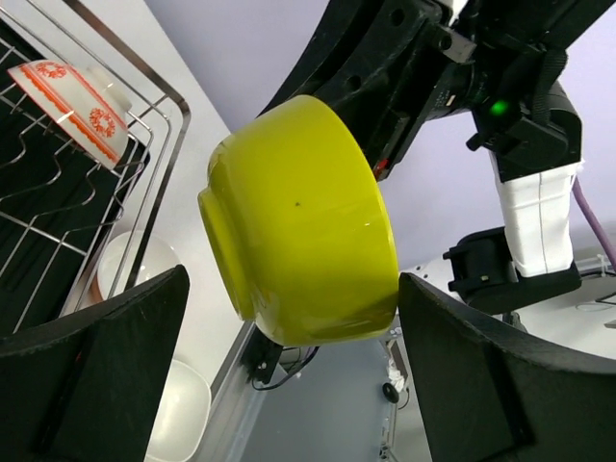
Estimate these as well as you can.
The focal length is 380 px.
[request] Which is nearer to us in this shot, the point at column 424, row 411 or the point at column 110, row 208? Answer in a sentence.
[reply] That would be the point at column 424, row 411.
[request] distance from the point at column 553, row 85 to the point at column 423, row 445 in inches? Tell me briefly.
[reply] Around 39.9 in, point to point.
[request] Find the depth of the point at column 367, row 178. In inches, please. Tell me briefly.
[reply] Around 4.8 in.
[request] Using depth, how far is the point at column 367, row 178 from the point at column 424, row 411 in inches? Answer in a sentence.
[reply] I'd say 2.9 in.
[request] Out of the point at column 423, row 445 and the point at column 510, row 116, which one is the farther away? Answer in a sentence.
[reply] That would be the point at column 423, row 445.
